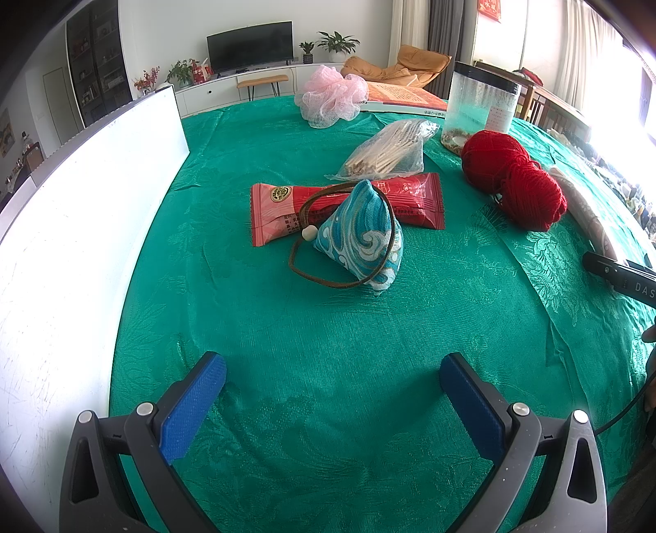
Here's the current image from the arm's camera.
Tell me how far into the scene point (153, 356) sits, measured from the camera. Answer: 10.9 centimeters from the camera.
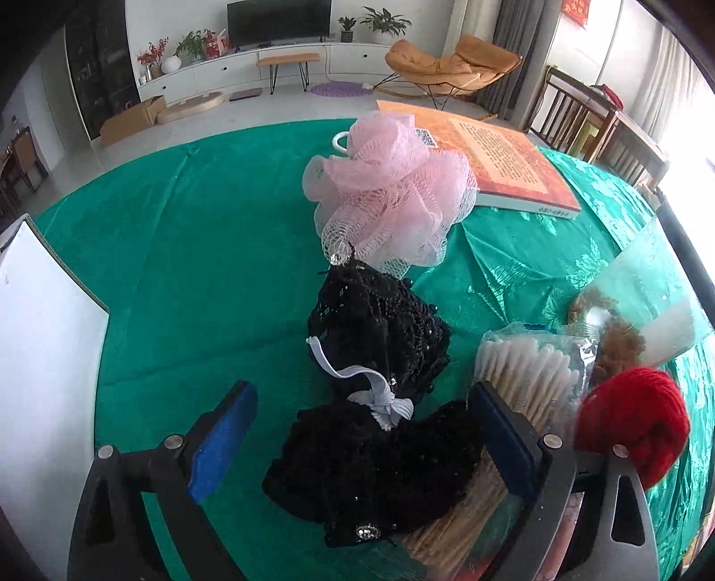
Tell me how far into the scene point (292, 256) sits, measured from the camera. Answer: 16.0 centimeters from the camera.
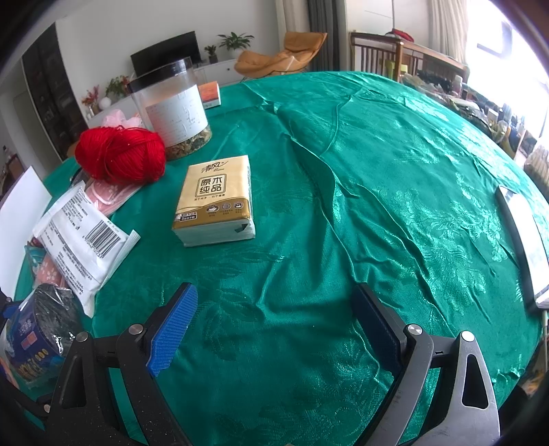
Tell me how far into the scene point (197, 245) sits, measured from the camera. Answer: 13.9 centimeters from the camera.
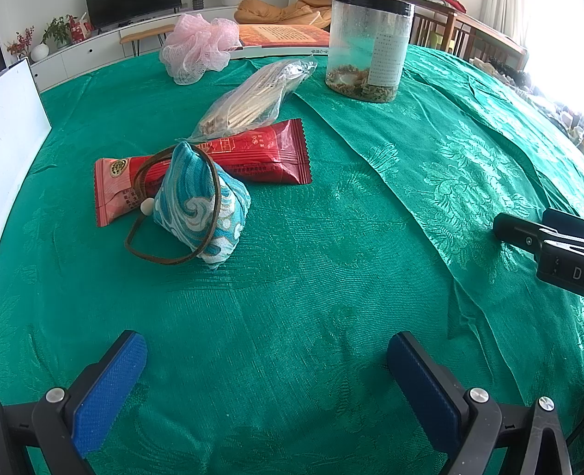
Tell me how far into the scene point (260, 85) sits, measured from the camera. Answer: 19.7 centimeters from the camera.
